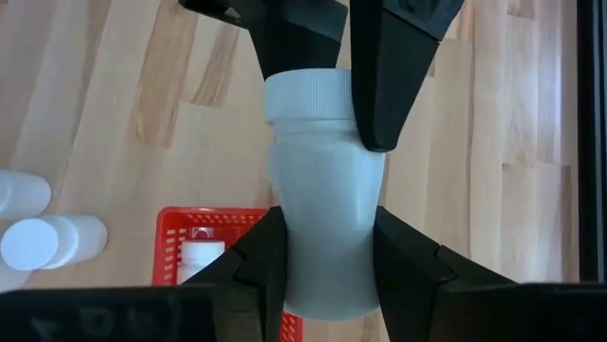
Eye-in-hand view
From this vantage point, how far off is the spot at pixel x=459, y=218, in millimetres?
339 millimetres
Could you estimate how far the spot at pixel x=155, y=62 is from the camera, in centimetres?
32 centimetres
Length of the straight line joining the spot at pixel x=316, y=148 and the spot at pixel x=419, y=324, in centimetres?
5 centimetres
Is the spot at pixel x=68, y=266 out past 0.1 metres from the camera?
yes
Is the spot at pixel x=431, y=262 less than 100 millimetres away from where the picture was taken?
yes
